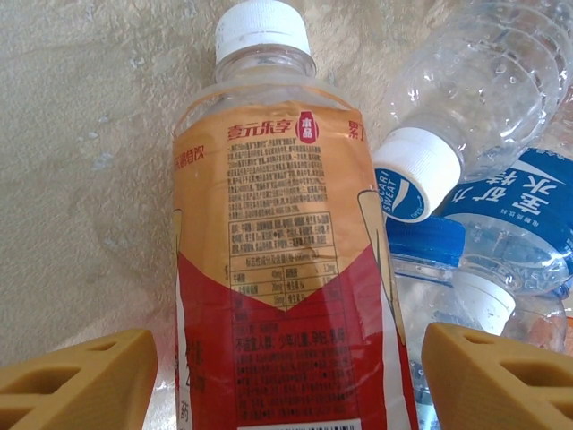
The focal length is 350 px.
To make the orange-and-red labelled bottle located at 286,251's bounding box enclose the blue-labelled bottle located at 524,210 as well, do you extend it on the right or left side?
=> right
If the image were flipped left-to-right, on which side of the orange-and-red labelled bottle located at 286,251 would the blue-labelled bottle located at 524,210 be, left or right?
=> left
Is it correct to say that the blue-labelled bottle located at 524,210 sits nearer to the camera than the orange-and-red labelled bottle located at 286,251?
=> no
